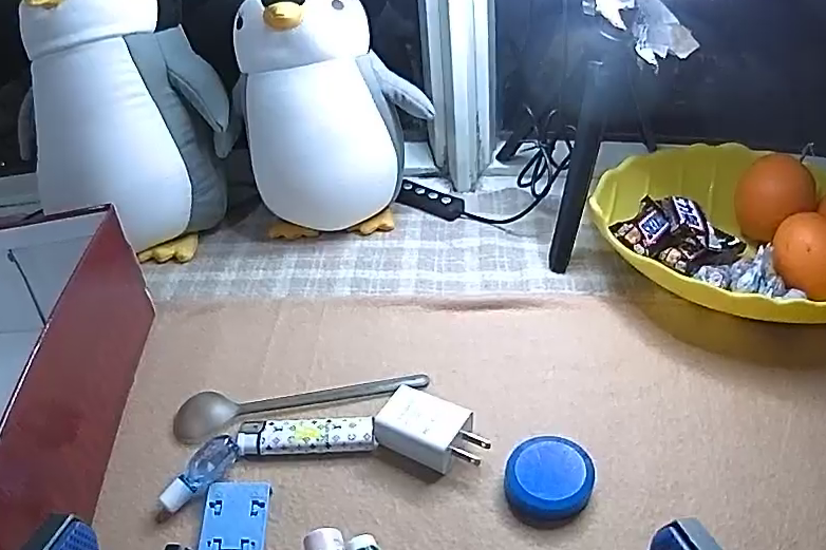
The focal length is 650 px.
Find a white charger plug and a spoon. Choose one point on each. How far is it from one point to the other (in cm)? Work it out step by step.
White charger plug: pixel (424, 431), depth: about 36.3 cm
Spoon: pixel (205, 415), depth: about 41.0 cm
Offset across the image: about 13.7 cm
Depth offset = 41.0 - 36.3 = 4.7 cm
Total distance = sqrt(offset across the image^2 + depth offset^2) = sqrt(13.7^2 + 4.7^2) = 14.5 cm
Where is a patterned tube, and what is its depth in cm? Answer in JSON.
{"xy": [311, 436], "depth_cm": 38.5}
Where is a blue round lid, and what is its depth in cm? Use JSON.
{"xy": [550, 478], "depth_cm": 34.0}
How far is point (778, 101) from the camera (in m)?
0.530
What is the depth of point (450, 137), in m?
0.566
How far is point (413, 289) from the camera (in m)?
0.494
